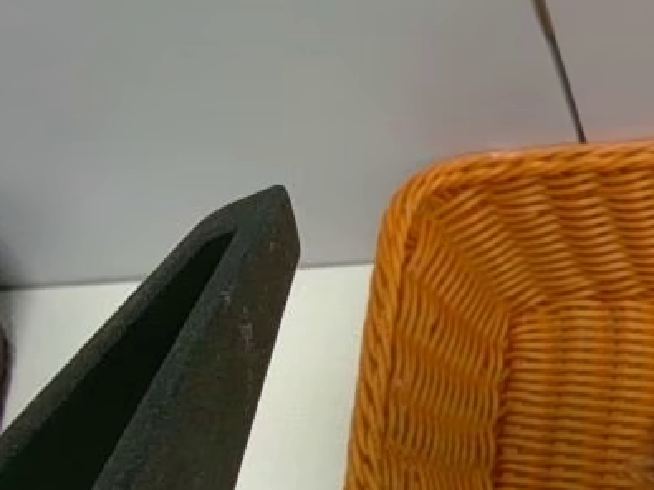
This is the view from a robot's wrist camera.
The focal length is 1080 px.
Between point (139,216) and point (431,288), the greater distance from the camera belongs to point (139,216).
Between point (411,401) and point (338,413), the greater distance from the camera belongs to point (338,413).
Between point (653,189) and point (81,184), the greater distance from the camera belongs to point (81,184).
Going straight from point (139,216) to point (411,401) covers 7.3 inches.
Along the camera's viewing axis, point (173,103) is 18.9 inches out.
distance from point (81,184) to point (338,413) is roughly 6.3 inches
